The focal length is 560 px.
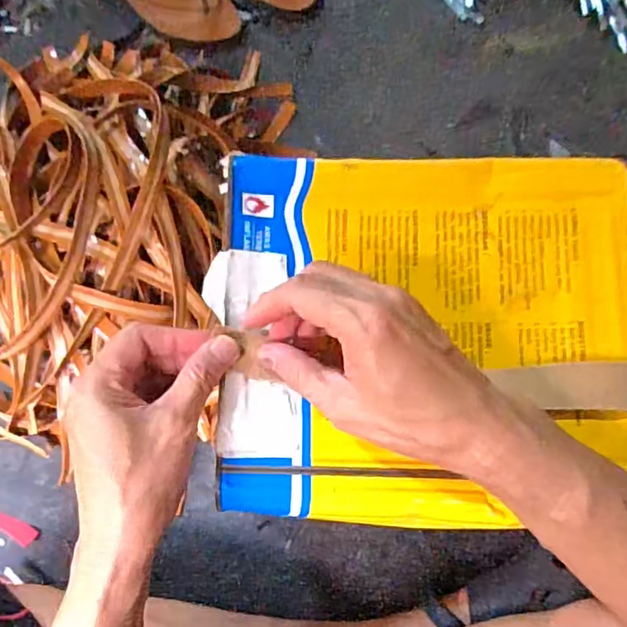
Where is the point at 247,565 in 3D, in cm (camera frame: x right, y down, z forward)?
(-6.4, 24.4, 50.5)

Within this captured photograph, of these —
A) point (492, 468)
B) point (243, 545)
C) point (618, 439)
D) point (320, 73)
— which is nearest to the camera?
point (492, 468)

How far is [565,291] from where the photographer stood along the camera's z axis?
1.185 ft

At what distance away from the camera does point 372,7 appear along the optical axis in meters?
0.774

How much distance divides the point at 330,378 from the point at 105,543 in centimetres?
14.3

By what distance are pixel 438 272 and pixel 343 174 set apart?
0.087 m

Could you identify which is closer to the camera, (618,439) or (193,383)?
(193,383)

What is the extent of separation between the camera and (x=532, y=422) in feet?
0.951

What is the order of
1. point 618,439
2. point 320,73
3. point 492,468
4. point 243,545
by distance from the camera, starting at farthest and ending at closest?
point 320,73
point 243,545
point 618,439
point 492,468

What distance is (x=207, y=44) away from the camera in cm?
73.1

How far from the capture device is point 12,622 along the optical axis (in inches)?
13.70

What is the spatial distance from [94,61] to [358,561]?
0.599 m

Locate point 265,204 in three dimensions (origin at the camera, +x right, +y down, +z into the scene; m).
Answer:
(-0.032, -0.067, 0.368)

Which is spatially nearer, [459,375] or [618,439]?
[459,375]

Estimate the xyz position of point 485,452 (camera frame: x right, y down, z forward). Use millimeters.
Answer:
(83, 69, 272)

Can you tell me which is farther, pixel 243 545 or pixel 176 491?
pixel 243 545

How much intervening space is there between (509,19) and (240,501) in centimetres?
70.5

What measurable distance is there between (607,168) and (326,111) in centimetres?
41.9

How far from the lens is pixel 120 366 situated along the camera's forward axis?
11.41 inches

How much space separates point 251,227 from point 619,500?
9.99 inches

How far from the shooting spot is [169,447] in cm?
27.8

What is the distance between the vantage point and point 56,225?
1.588 feet

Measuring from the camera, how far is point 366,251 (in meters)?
0.370
